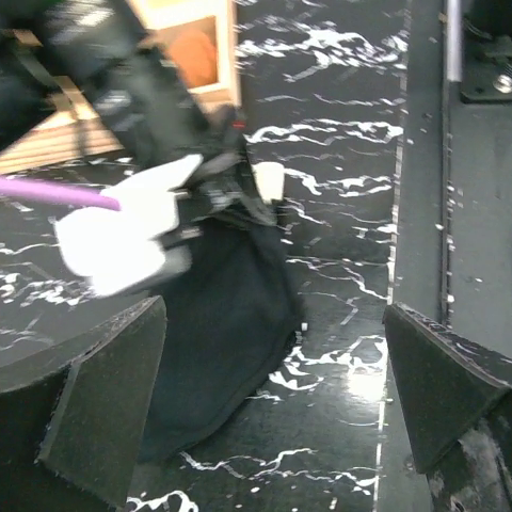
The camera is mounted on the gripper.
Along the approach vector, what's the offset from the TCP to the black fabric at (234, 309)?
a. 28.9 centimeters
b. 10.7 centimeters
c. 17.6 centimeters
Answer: b
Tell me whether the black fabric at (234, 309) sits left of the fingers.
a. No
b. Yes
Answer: b
